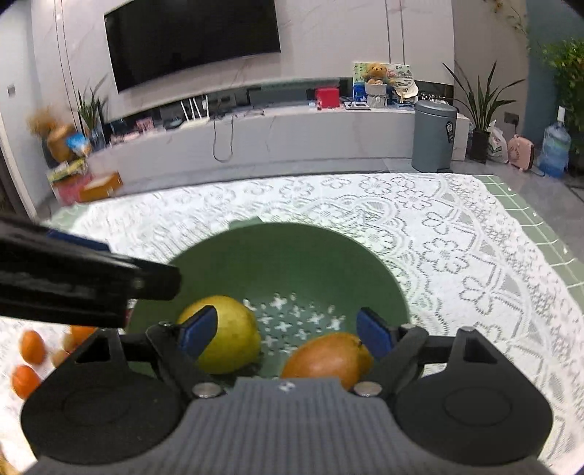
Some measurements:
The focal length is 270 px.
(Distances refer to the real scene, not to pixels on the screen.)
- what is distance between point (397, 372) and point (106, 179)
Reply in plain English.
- Taking depth into account, point (397, 372) and point (106, 179) are 2.21m apart.
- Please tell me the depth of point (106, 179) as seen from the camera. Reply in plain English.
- The scene depth at point (106, 179) is 1.69m.
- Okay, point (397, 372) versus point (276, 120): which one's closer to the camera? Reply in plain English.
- Between point (397, 372) and point (276, 120), the one closer to the camera is point (397, 372).
